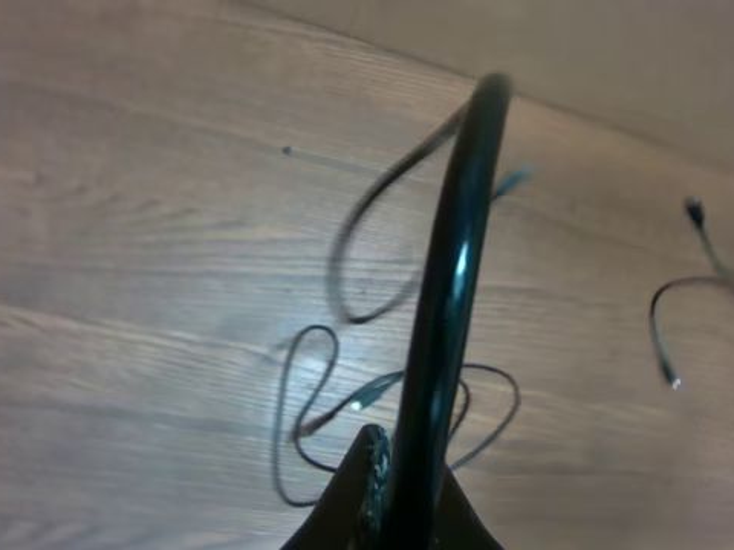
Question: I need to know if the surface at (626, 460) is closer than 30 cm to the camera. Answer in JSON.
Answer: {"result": false}

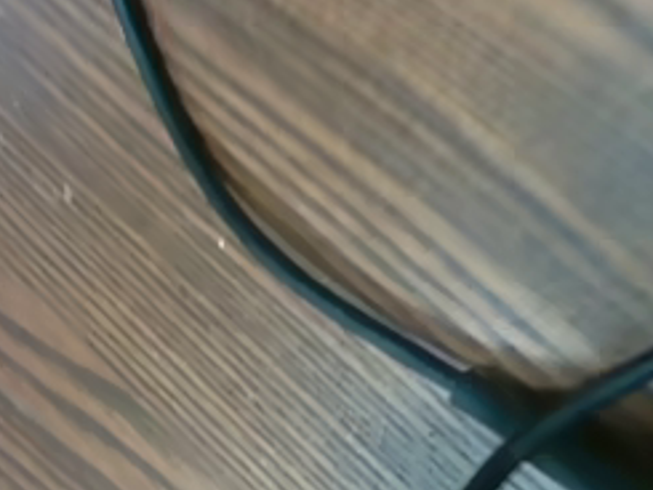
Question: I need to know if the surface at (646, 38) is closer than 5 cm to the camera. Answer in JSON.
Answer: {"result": false}

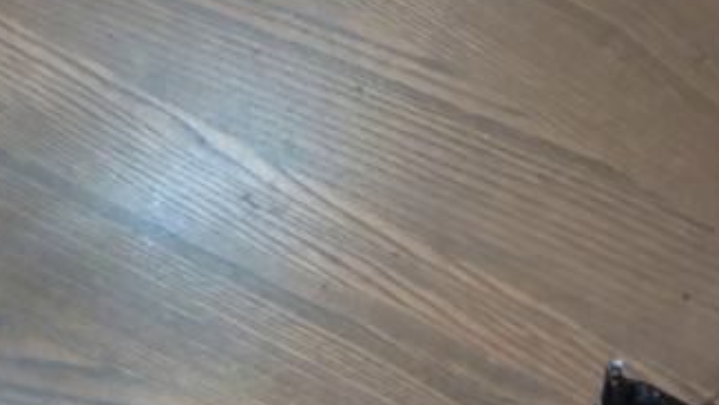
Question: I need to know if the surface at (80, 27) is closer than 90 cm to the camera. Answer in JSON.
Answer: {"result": true}

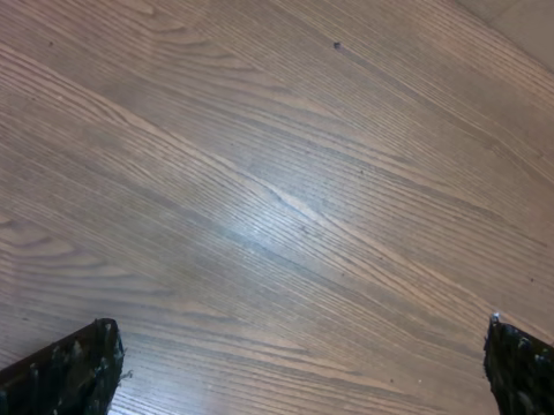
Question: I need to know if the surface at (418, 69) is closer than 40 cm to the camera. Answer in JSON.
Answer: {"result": false}

